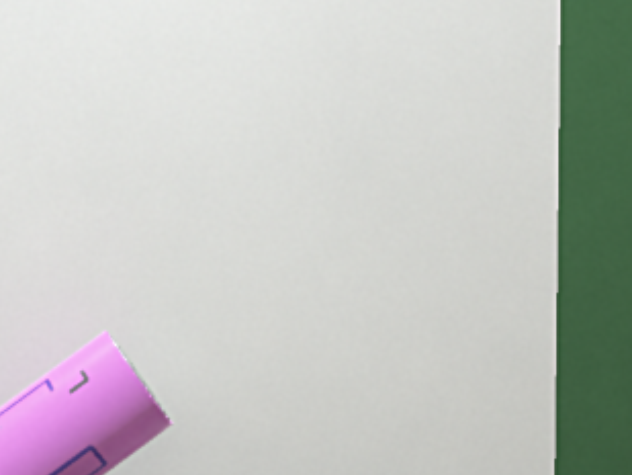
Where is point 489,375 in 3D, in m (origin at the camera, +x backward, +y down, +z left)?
(-0.310, 0.032, -0.040)

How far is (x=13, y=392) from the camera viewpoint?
298mm

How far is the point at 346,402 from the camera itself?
306 mm

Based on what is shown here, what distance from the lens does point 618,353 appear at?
153.1 cm

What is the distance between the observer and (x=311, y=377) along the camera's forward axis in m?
0.305

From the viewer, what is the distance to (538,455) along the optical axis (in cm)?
30.8

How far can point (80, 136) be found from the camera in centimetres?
30.7

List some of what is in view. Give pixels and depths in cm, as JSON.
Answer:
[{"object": "battery", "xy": [48, 445], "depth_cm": 27.2}]

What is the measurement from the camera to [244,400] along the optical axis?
0.303 m

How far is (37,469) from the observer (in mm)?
272
